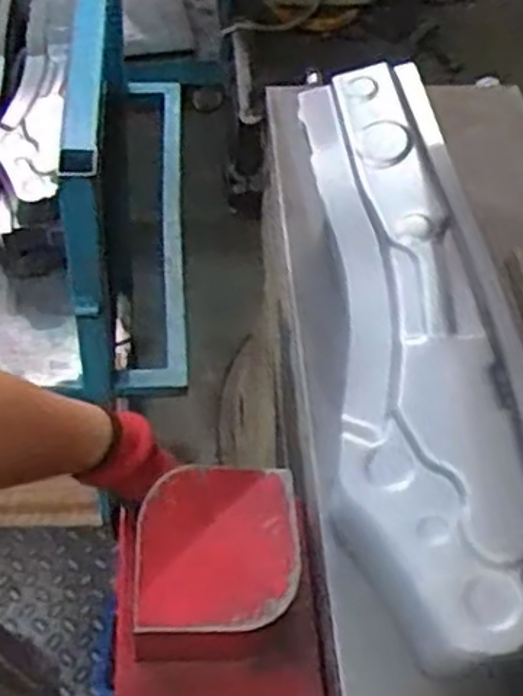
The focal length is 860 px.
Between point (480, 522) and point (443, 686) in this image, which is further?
point (443, 686)

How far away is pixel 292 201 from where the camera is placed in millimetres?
942

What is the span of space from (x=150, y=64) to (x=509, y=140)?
1904 millimetres

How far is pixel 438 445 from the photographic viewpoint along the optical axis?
23.39 inches

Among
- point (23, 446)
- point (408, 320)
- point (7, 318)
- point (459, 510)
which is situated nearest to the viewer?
point (23, 446)

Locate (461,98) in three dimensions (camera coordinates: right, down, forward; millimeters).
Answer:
(234, -293, 1007)

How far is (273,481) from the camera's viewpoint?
68.3 centimetres

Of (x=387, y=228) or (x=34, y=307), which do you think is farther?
(x=34, y=307)

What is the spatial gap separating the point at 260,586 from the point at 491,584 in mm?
178

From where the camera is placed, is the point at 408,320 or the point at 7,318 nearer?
the point at 408,320

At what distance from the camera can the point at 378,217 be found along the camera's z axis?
67.8 cm

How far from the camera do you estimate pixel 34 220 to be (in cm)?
116.9

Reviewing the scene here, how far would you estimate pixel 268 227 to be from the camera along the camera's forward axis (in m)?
1.021

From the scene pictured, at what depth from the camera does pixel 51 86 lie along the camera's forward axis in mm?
1271

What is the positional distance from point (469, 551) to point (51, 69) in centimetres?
102.9

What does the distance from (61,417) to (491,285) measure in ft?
1.049

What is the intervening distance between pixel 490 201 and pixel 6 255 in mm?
698

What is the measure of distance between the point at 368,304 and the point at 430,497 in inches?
5.81

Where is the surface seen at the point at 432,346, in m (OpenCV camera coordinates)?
(0.120, -0.002, 0.623)

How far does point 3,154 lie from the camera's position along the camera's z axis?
1.204m

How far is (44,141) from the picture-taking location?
1205 mm

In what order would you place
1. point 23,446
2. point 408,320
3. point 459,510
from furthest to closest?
1. point 408,320
2. point 459,510
3. point 23,446

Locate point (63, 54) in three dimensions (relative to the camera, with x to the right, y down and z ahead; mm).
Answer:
(-315, -467, 1318)
